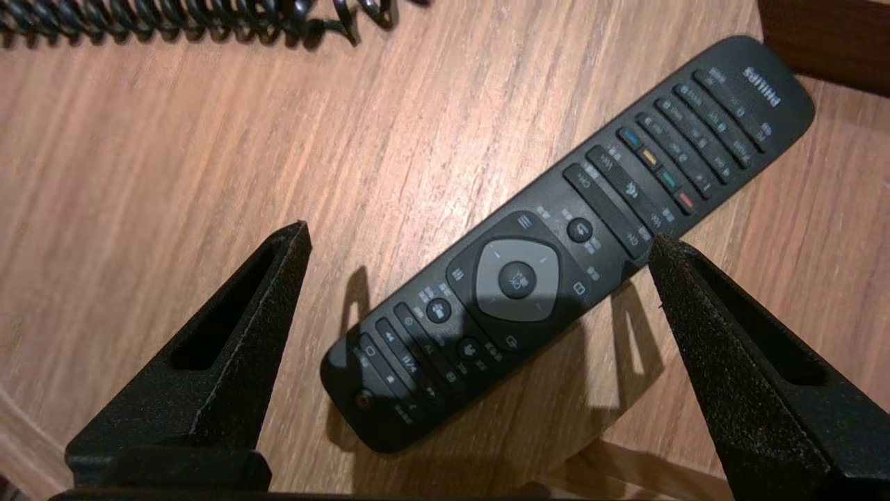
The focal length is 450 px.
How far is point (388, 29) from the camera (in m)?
0.199
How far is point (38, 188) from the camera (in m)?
0.198
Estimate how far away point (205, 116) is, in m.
0.199
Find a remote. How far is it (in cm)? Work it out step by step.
Position in the image: (528, 278)
Endpoints: (345, 417), (787, 66)
Apparent size = sqrt((787 - 345)**2 + (417 - 66)**2) = 564 px
Real size ~ 20.4 cm
Depth = focal length * real size / apparent size = 450 * 20.4 / 564 = 16.3 cm
